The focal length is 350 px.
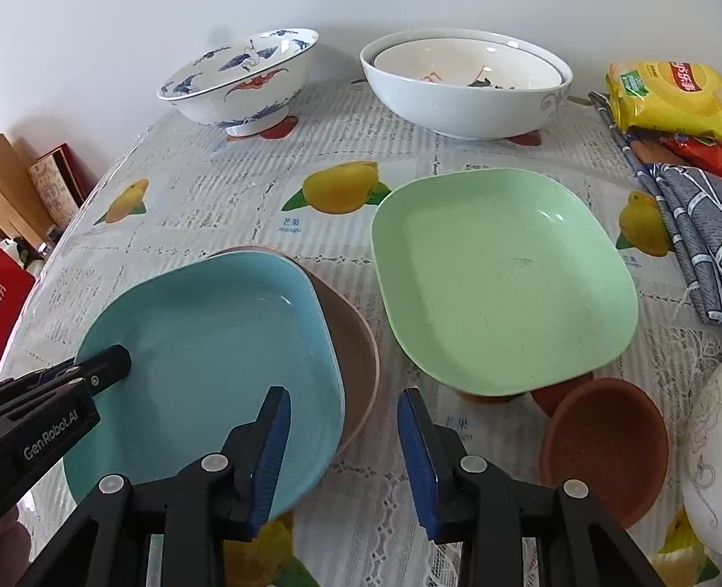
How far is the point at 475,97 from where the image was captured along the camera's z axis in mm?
209

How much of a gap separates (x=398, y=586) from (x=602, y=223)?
0.263 m

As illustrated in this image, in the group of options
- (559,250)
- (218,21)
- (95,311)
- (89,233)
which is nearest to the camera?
(559,250)

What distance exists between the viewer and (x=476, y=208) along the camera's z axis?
0.224 meters

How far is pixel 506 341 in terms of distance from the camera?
17.6 cm

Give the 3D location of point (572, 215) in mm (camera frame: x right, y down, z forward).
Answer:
(138, -51, 194)

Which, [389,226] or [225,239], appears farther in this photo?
[225,239]

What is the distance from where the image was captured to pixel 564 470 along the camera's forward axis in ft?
0.404

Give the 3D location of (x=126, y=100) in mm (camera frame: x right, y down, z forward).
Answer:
(-391, -336, 429)

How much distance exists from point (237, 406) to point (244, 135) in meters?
0.297

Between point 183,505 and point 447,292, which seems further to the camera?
point 447,292

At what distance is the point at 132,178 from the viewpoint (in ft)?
1.099

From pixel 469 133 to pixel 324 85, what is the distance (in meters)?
0.230

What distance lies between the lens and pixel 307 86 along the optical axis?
15.53 inches

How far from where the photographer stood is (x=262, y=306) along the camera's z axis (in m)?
0.186

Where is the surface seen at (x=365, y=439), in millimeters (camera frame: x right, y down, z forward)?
(3, 70, 159)

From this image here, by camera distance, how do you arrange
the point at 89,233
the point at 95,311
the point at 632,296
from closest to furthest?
the point at 632,296, the point at 95,311, the point at 89,233

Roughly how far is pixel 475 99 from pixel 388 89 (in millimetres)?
72

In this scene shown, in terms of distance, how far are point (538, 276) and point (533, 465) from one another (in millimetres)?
111

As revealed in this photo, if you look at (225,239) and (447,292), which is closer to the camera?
(447,292)

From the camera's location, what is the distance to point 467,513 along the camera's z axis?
62mm

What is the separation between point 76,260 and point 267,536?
32.5cm

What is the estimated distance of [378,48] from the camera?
0.963 feet
